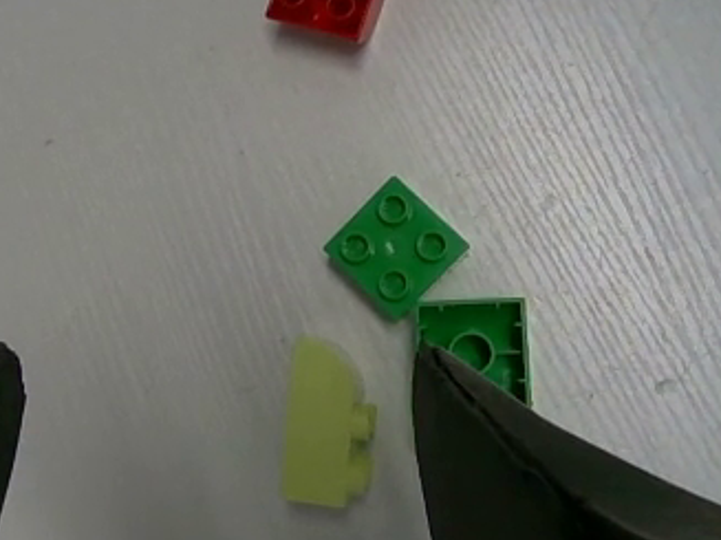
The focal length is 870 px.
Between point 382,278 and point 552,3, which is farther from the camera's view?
point 552,3

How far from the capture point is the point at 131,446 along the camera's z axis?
28.7 cm

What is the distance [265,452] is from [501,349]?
0.276 ft

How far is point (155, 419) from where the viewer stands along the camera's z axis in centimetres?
28.7

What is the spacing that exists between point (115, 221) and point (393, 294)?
0.10 metres

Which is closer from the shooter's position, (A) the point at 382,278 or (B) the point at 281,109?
(A) the point at 382,278

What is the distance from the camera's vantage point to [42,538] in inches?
11.33

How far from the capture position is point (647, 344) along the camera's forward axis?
0.27 metres

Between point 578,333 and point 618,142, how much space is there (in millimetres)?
60

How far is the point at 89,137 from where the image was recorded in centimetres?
29.7

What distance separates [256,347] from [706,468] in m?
0.14

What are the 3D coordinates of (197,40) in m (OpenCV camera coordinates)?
(-0.057, -0.080, 0.295)

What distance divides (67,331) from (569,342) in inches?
6.57

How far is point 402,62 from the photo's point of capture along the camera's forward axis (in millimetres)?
287

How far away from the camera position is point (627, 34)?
279mm

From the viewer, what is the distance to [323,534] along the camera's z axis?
0.911 feet

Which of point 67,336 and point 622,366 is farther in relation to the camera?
point 67,336

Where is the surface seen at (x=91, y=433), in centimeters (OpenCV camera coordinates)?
(-9.3, 5.6, 28.9)

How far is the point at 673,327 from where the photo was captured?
27.1 cm

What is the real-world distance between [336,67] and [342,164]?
0.03m

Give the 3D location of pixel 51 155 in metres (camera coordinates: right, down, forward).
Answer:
(-0.111, -0.041, 0.298)
